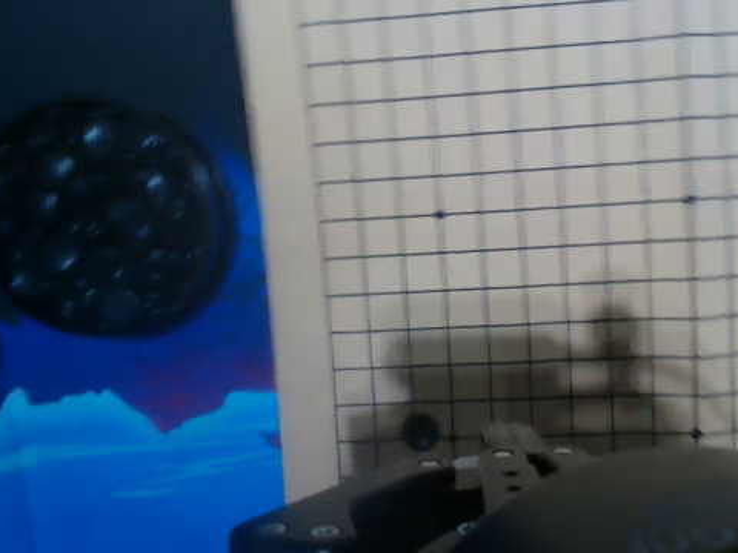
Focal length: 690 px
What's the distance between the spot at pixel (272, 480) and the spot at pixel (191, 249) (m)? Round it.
0.16 m
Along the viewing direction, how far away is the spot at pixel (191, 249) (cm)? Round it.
38 cm
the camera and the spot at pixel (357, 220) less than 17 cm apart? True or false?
false
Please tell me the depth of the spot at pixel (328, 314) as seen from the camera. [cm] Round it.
42 cm
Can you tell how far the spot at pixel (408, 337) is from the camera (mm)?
417 mm
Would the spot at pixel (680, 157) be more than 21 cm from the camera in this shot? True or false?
true
